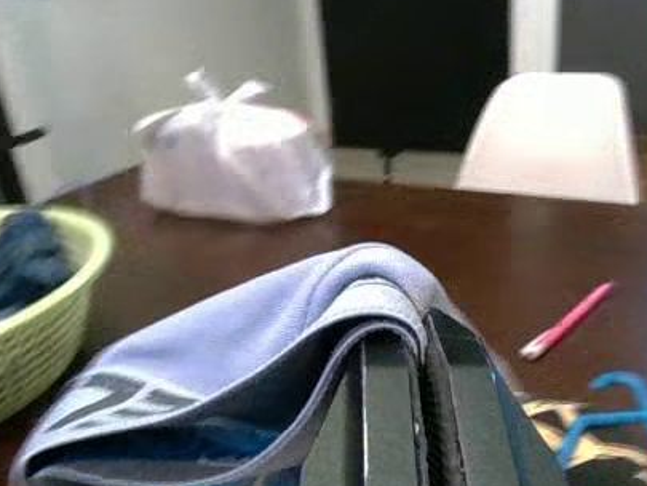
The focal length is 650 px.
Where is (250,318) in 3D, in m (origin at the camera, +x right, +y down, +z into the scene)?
(-0.015, 0.015, 0.131)

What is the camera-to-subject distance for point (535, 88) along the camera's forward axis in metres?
1.21

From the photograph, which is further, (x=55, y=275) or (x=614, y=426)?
(x=55, y=275)

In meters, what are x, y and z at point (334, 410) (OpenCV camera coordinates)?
(0.002, 0.021, 0.081)

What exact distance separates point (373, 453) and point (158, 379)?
79mm

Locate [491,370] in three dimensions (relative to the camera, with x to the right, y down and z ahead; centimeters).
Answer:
(2.3, 1.7, 8.7)

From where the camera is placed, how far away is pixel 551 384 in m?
0.44

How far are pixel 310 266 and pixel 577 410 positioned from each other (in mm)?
279

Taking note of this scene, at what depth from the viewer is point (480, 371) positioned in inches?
3.38

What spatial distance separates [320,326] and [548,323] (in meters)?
0.46

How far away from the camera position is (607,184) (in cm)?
110.8

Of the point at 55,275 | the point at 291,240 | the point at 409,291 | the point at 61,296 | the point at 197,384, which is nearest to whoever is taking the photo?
the point at 409,291

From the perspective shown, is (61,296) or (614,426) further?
(61,296)

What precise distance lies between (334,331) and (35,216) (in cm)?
56.5

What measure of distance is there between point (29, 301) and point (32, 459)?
1.562 ft

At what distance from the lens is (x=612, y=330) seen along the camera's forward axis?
1.613ft

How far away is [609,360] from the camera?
456 millimetres

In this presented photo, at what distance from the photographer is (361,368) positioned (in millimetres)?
85

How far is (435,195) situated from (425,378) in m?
0.75

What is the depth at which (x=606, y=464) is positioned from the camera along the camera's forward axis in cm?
30.2

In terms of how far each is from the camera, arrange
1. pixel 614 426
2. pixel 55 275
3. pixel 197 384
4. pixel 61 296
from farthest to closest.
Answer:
1. pixel 55 275
2. pixel 61 296
3. pixel 614 426
4. pixel 197 384

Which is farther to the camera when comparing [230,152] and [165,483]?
[230,152]

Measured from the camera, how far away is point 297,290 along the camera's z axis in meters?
0.12
